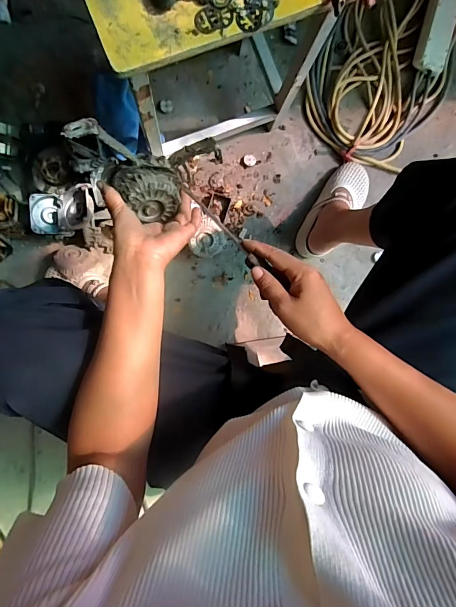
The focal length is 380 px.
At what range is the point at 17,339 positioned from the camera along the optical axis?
392mm

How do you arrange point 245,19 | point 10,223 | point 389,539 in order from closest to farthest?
point 389,539, point 245,19, point 10,223

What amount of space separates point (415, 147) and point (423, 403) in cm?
77.6

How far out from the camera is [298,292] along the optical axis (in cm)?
41.1

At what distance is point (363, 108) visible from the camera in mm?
898

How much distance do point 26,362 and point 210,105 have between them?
28.60 inches

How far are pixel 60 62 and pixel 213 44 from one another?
0.568 m

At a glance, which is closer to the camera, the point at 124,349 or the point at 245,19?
the point at 124,349

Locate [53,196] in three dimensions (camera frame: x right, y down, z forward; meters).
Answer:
(-0.372, -0.229, 0.791)

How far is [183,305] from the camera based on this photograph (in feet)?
2.883

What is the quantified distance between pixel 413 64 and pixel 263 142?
396mm

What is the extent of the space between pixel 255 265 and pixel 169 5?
1.047ft

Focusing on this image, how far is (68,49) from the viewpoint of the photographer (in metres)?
0.823

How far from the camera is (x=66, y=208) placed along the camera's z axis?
78.4 centimetres

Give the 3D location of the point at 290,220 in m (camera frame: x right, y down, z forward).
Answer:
(0.150, -0.200, 0.894)

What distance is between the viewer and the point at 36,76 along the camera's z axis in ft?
2.708

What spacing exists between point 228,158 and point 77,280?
441 millimetres

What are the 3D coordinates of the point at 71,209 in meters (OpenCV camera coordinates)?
(-0.331, -0.201, 0.785)

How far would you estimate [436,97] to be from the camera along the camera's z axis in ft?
2.958

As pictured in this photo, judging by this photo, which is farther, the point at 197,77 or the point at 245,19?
the point at 197,77

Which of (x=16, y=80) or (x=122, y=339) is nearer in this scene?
(x=122, y=339)

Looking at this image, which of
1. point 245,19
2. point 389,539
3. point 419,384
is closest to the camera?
point 389,539

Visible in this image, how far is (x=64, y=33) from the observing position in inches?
32.38
